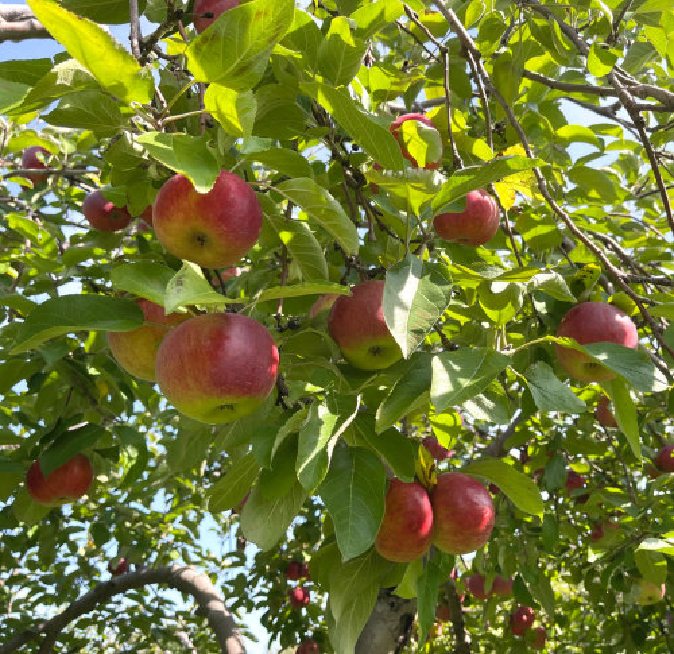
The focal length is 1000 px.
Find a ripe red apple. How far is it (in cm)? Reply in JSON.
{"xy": [217, 367], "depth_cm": 69.5}
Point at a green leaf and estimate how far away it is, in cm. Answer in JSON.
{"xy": [76, 318], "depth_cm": 69.7}
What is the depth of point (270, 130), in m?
0.886
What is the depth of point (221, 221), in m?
0.715
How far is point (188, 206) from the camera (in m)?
0.712
